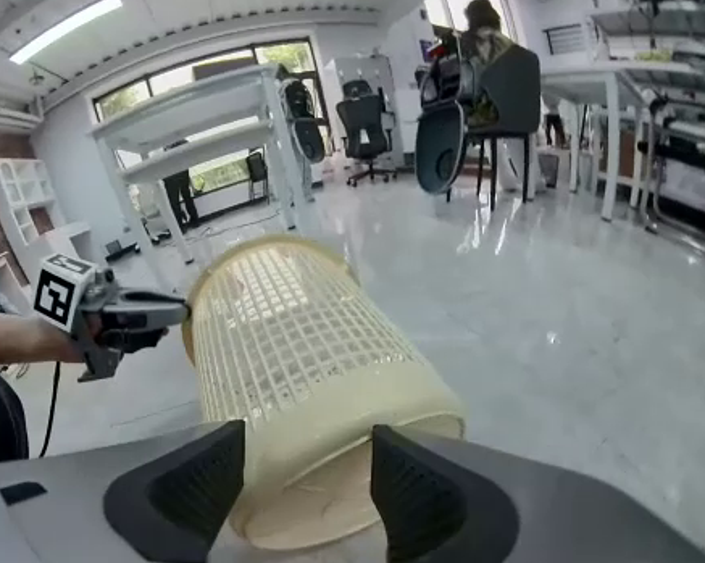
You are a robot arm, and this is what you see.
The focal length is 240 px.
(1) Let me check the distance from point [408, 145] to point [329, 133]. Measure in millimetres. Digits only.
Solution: 1337
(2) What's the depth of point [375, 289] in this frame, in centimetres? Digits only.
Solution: 68.2
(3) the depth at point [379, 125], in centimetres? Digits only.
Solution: 264.9
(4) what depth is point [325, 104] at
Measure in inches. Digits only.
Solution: 145.6
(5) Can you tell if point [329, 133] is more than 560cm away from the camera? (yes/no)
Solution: no
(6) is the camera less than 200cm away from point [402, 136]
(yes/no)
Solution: no
